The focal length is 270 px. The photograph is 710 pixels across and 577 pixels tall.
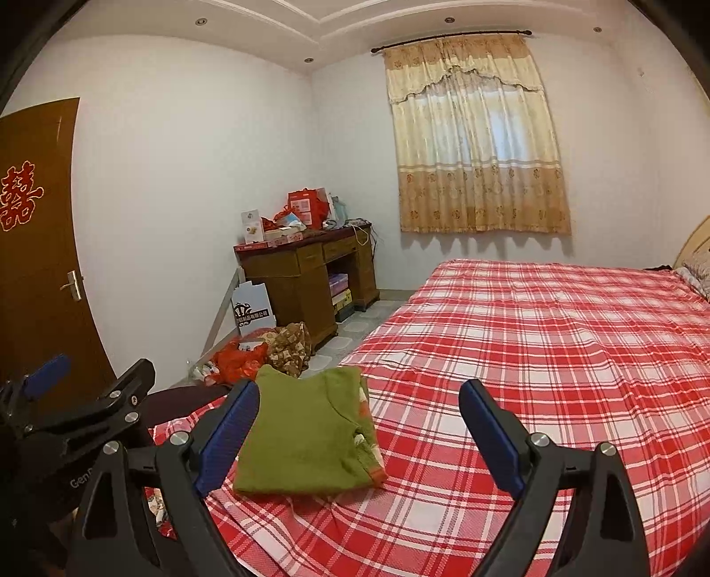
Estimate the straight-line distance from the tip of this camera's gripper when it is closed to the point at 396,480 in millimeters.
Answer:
267

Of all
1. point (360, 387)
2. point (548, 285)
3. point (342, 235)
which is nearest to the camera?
point (360, 387)

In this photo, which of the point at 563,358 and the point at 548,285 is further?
the point at 548,285

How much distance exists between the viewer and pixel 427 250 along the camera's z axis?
2.356 meters

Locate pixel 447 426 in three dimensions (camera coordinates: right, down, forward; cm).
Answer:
(14.2, 19.1, 38.0)

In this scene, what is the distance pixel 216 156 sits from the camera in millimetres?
1537

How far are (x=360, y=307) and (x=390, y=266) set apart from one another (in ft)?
1.645

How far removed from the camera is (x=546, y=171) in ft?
5.164

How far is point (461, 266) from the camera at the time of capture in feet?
4.414

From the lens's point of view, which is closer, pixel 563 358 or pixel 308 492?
pixel 308 492

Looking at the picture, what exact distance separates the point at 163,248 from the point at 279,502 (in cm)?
159.5

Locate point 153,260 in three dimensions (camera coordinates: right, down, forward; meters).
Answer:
(-1.194, -0.261, 1.254)

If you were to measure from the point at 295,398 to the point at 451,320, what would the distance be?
1.614 ft

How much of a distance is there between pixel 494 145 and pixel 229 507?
247.3 centimetres

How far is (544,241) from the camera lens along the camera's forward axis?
1.830 meters

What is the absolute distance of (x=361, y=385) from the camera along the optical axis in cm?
44.2

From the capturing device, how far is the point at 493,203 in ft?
6.170

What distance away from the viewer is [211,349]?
1.652m

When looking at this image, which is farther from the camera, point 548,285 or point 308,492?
point 548,285

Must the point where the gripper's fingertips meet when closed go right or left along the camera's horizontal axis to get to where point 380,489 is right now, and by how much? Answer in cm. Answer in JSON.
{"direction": "right", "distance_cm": 2.9}

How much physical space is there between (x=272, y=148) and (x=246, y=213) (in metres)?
0.774

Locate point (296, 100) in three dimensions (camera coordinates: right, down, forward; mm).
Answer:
(-607, -2052, 2123)

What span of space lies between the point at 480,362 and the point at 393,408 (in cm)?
23.0

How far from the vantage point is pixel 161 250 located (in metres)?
1.296

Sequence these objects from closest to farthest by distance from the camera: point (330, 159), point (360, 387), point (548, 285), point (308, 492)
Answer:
1. point (308, 492)
2. point (360, 387)
3. point (548, 285)
4. point (330, 159)

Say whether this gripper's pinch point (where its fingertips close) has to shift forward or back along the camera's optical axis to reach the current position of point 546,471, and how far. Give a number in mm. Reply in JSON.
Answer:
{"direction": "back", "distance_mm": 71}

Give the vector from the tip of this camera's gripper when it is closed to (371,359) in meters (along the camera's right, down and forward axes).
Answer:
(0.032, 0.088, 0.479)
